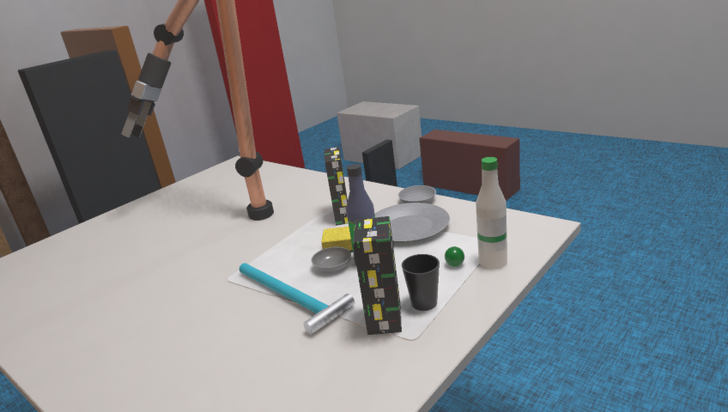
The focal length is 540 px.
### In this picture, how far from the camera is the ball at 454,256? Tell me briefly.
The depth is 111.9 centimetres.

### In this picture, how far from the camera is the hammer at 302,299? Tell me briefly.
The depth is 106.8 centimetres.

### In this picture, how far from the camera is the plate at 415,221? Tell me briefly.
The depth is 135.0 centimetres.

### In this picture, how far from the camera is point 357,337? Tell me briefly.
The depth is 97.8 centimetres.

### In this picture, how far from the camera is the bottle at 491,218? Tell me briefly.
The depth is 106.8 centimetres.

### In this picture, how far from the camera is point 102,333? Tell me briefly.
The depth is 109.8 centimetres.

